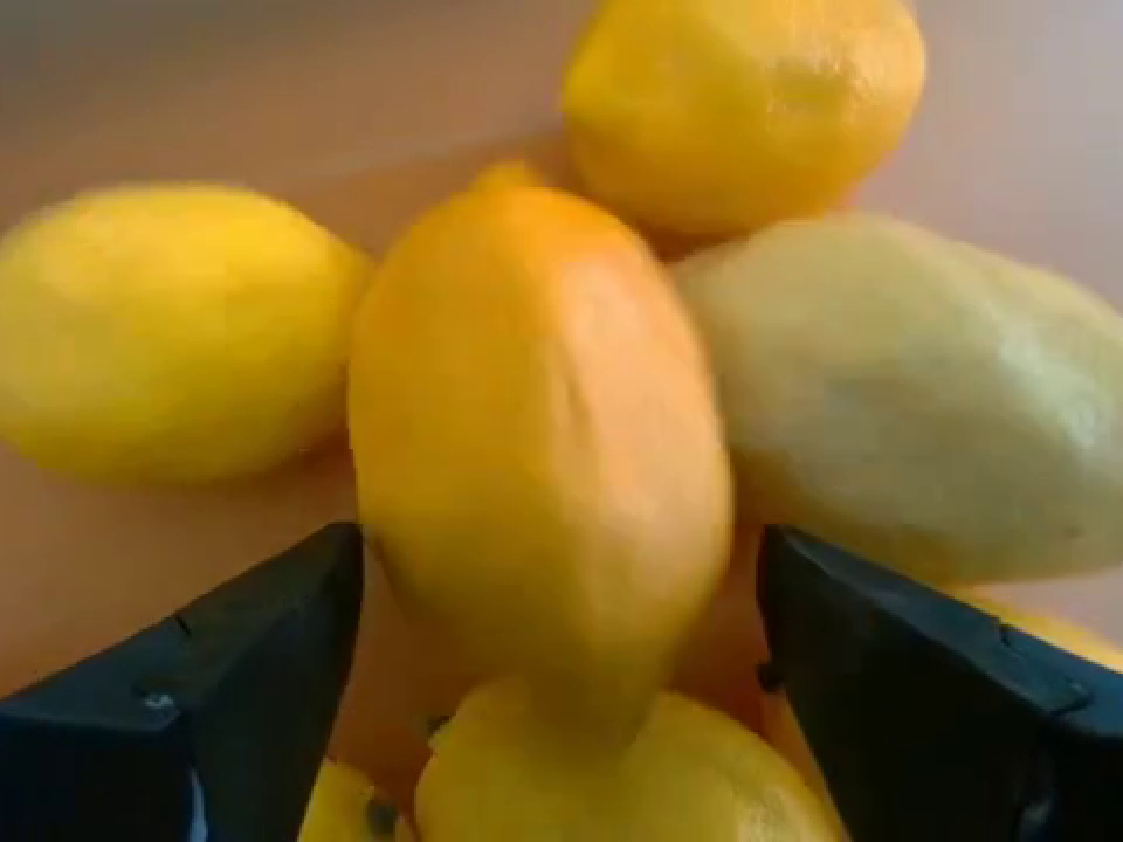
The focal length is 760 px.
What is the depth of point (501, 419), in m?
0.087
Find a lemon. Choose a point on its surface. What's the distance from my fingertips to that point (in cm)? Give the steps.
Where the fingertips would meet: pixel (563, 561), depth ≈ 11.0 cm
Lemon: pixel (162, 300), depth ≈ 11.2 cm
Forward = object depth - fingertip depth = 11.2 - 11.0 = 0.2 cm
Right of the fingertips ≈ -5.9 cm
Down from the fingertips ≈ -3.8 cm
Straight-line distance = √(forward² + right² + down²) = √(0.2² + (-5.9)² + (-3.8)²) = 7.0 cm
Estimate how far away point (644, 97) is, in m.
0.122
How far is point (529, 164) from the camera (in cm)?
16.2
